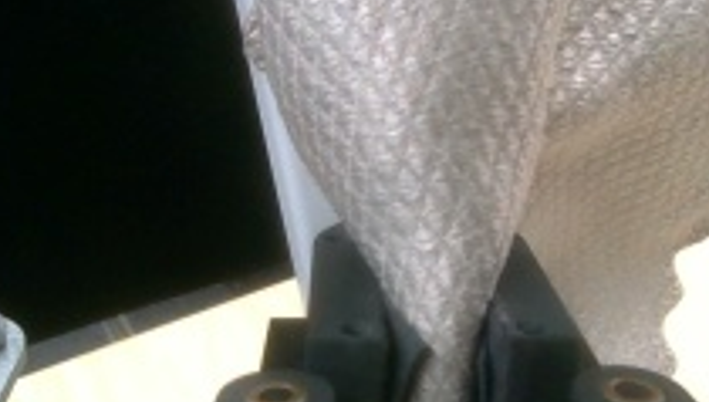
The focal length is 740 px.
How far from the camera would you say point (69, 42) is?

Approx. 29.0 inches.

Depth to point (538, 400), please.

Approx. 2.9 inches.

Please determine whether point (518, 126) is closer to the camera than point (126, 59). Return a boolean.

True

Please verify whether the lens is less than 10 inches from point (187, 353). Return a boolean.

False

